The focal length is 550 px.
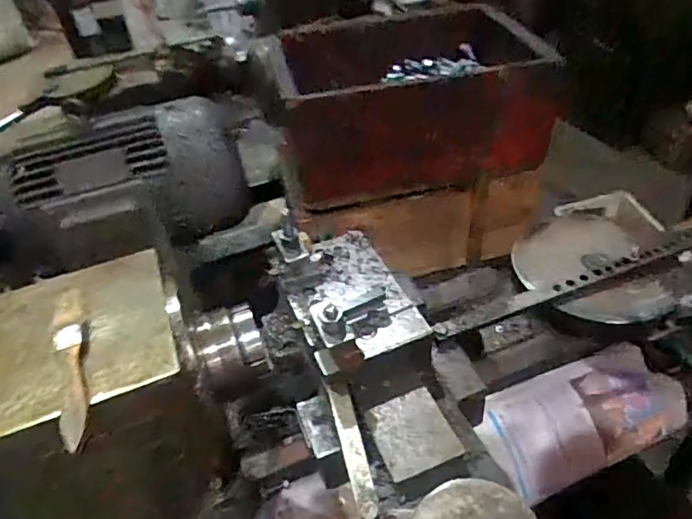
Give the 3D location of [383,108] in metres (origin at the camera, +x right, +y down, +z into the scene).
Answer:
(0.047, -0.191, 0.690)

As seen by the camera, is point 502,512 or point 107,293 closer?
point 502,512

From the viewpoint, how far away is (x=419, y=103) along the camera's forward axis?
2.205 feet

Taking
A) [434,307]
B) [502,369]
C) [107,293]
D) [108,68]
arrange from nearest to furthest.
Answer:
[107,293] → [502,369] → [434,307] → [108,68]

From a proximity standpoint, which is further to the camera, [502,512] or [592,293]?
[592,293]

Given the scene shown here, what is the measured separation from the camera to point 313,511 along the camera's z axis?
580 mm

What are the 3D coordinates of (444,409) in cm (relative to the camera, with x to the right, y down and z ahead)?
(9.4, 14.4, 52.0)

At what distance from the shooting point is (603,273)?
0.625 metres

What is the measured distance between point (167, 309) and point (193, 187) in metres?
0.346

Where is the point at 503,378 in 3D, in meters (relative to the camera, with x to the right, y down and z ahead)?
(0.170, 0.128, 0.586)

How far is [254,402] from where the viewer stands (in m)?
0.611

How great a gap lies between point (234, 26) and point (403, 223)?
100.3cm

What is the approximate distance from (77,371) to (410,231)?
1.714ft

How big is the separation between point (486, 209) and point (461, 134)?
0.401 ft

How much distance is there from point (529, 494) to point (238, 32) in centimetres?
139.5

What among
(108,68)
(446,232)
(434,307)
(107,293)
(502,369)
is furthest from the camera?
(108,68)

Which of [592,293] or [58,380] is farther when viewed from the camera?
[592,293]

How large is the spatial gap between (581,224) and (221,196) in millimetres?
485

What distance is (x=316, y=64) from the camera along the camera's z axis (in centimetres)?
93.3

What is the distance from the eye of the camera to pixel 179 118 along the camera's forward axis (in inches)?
28.83

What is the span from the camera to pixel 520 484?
0.602 metres

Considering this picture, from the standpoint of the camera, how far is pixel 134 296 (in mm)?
455

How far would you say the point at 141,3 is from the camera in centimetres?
245.1
